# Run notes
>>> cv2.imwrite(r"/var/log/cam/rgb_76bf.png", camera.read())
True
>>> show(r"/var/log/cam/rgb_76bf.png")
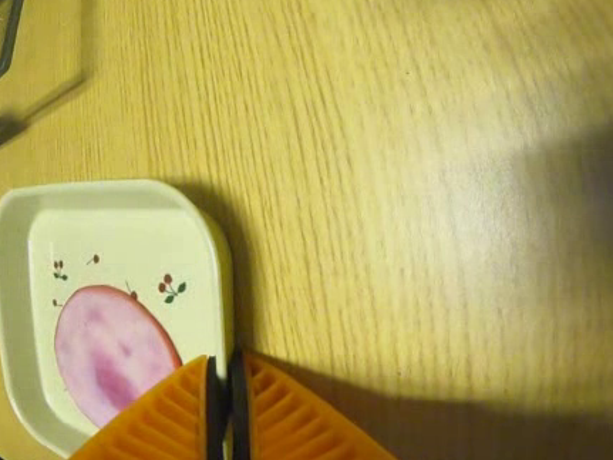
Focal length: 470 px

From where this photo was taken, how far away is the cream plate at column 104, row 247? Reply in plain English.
Close to 0.181 m.
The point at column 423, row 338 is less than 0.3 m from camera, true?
Yes.
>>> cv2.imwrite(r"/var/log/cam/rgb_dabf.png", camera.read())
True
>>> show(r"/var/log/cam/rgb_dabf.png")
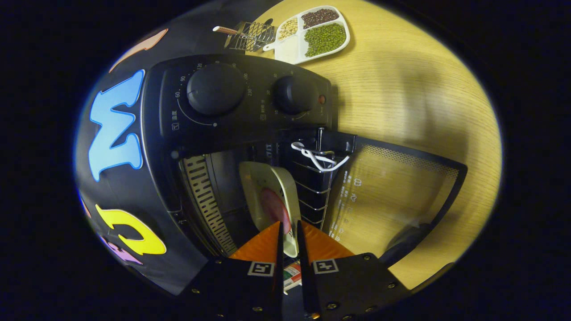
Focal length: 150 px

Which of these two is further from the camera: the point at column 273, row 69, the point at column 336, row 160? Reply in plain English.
It's the point at column 336, row 160.
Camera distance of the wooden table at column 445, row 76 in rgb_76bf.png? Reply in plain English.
About 0.113 m from the camera.
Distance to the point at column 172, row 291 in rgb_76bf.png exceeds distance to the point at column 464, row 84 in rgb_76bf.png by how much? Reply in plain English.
0.052 m behind.
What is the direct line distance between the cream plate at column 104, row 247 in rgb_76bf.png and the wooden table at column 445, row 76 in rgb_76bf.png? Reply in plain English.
0.153 m
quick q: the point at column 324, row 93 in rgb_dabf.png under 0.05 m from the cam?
No.
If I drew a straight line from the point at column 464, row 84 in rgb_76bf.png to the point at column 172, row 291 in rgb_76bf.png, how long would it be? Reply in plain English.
I'd say 0.126 m.
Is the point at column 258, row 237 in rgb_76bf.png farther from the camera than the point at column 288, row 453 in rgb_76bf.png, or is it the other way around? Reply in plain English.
The point at column 258, row 237 in rgb_76bf.png is further.
